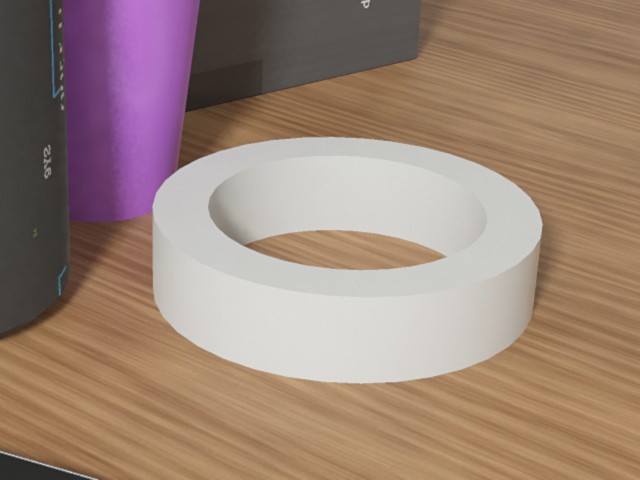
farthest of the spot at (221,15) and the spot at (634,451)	the spot at (221,15)
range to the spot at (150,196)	47.8 cm
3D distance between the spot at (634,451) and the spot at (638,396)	2.6 cm
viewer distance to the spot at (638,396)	39.4 cm
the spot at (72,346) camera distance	40.5 cm
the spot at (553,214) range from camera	49.3 cm
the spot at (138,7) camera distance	44.1 cm
